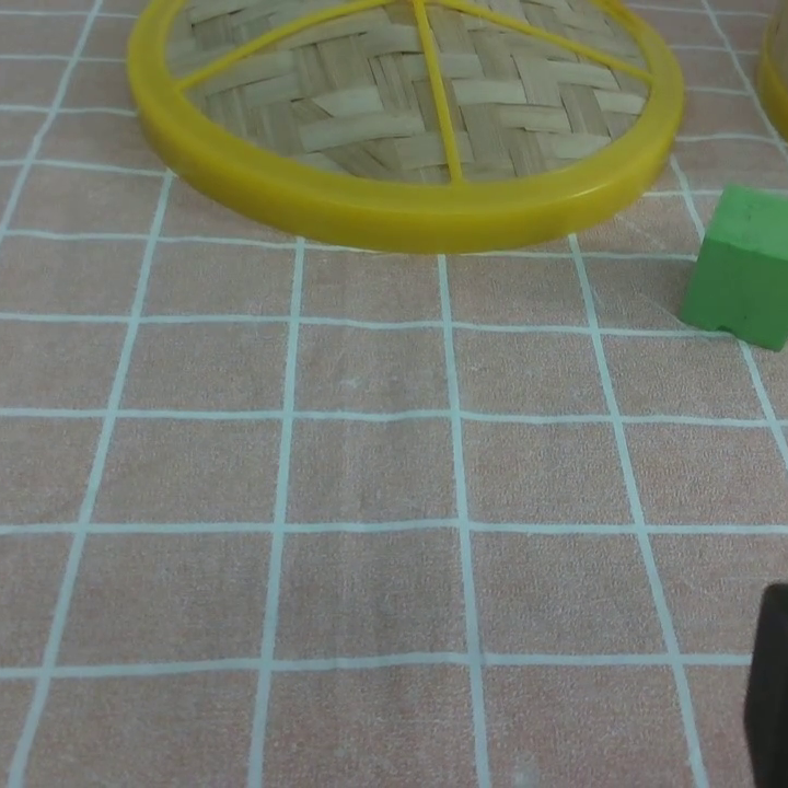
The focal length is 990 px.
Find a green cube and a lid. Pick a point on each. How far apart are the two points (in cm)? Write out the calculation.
Green cube: at (755, 265), depth ≈ 30.3 cm
Lid: at (393, 204), depth ≈ 32.9 cm
Offset across the image ≈ 11.5 cm
Depth offset = 32.9 - 30.3 = 2.6 cm
Distance = sqrt(offset across the image^2 + depth offset^2) = sqrt(11.5^2 + 2.6^2) = 11.8 cm
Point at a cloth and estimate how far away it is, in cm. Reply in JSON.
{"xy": [349, 459], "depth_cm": 27.2}
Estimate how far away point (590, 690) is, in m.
0.231
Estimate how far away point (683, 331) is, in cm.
32.3
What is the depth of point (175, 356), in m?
0.293
